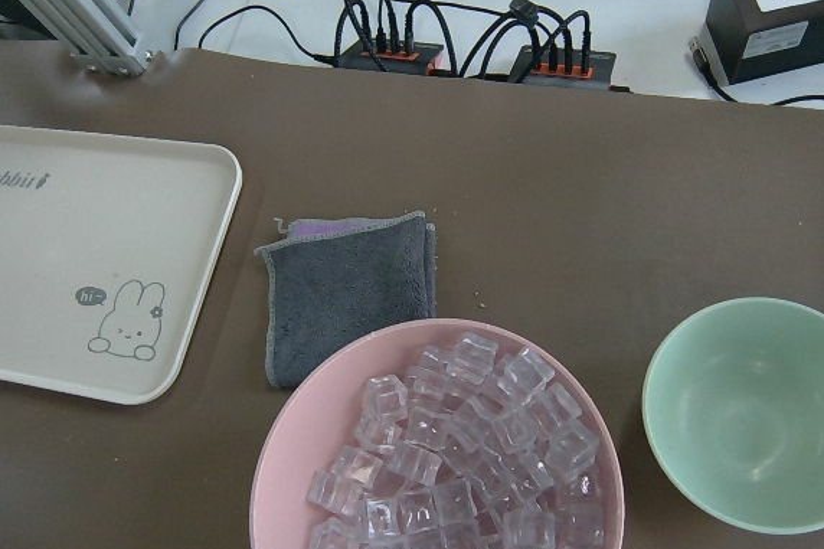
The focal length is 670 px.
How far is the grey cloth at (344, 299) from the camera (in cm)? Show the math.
True size ≈ 12.5 cm
Opposite edges: (269, 305), (433, 293)
Apparent size = sqrt((433 - 269)^2 + (305 - 293)^2) = 164 px
Distance = focal length * true size / apparent size = 670 * 12.5 / 164 = 51.1 cm
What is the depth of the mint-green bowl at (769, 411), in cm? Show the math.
True size ≈ 13.2 cm
Opposite edges: (718, 518), (820, 314)
Apparent size = sqrt((820 - 718)^2 + (518 - 314)^2) = 228 px
Distance = focal length * true size / apparent size = 670 * 13.2 / 228 = 38.8 cm
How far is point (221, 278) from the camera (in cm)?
52.3
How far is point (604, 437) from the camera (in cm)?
34.5
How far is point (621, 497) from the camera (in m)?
0.335
